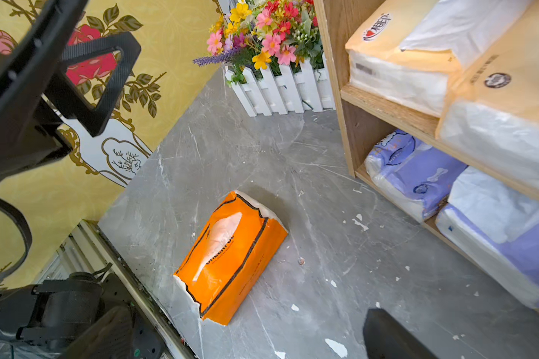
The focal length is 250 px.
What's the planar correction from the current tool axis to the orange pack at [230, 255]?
left: 0.7 inches, then down: 5.7 inches
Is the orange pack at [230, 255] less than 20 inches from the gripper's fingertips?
yes
